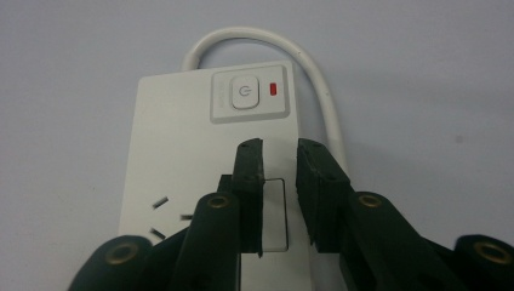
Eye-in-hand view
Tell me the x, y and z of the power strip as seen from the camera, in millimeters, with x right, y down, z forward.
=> -25, -18, 132
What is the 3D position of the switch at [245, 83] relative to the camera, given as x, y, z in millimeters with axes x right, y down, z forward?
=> -5, -31, 131
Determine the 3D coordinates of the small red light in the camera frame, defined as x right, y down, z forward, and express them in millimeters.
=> 8, -30, 129
